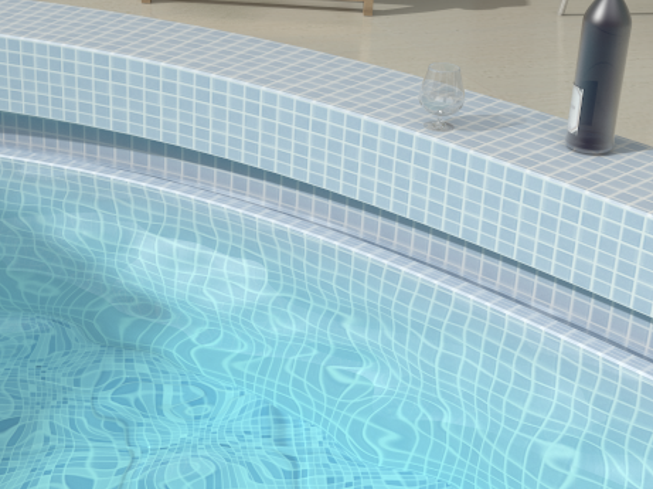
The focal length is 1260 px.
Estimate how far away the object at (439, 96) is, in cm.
275.3
